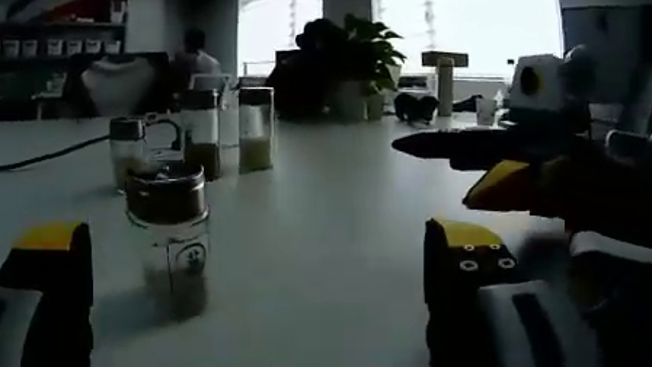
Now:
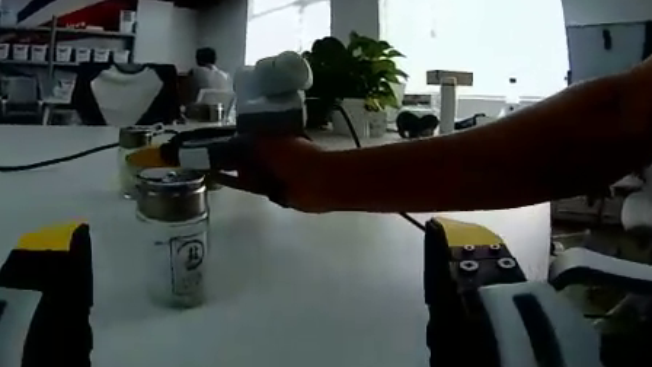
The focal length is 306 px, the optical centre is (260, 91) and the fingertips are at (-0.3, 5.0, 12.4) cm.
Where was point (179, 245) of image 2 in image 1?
[179, 249]
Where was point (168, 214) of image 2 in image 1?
[165, 216]
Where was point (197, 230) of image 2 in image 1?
[197, 232]
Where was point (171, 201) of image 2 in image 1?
[167, 201]
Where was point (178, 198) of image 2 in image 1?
[176, 197]
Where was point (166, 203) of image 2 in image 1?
[162, 203]
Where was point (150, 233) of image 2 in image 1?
[147, 235]
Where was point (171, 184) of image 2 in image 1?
[166, 180]
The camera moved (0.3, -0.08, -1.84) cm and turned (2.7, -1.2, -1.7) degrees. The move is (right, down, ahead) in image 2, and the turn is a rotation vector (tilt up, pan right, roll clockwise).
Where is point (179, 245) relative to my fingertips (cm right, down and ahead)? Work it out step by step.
Match in image 1: (179, 249)
Lens distortion: significant, but it mostly cancels in the depth
With the camera's turn undone = (179, 249) rotated by (-2.7, 1.2, 1.7) degrees = (179, 264)
Disparity in y = 264 − 245 = 19 px
Pixels from centre = 264 − 91 = 173 px
Depth = (focal length × move down − pixels from centre × move ahead) / disparity = (306 × (-0.08) − 173 × (-1.84)) / 19 = (-24.48 − (-318.32)) / 19 = 293.84 / 19 = 15.5 cm
Right of the camera ≈ -4.6 cm
Down from the camera ≈ 8.8 cm
From the fingertips = (right, down, depth) − fingertips = (-4.6, 8.8, 15.5) − (-0.3, 5.0, 12.4) = (-4.3, 3.8, 3.1) cm
Between the fingers? no
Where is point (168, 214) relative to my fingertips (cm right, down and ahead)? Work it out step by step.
Match in image 1: (165, 216)
Lens distortion: significant, but it mostly cancels in the depth
With the camera's turn undone = (165, 216) rotated by (-2.7, 1.2, 1.7) degrees = (166, 229)
Disparity in y = 229 − 214 = 15 px
Pixels from centre = 229 − 91 = 138 px
Depth = (focal length × move down − pixels from centre × move ahead) / disparity = (306 × (-0.08) − 138 × (-1.84)) / 15 = (-24.48 − (-253.92)) / 15 = 229.44 / 15 = 15.3 cm
Right of the camera ≈ -5.1 cm
Down from the camera ≈ 6.8 cm
From the fingertips = (right, down, depth) − fingertips = (-5.1, 6.8, 15.3) − (-0.3, 5.0, 12.4) = (-4.8, 1.8, 2.9) cm
Between the fingers? no
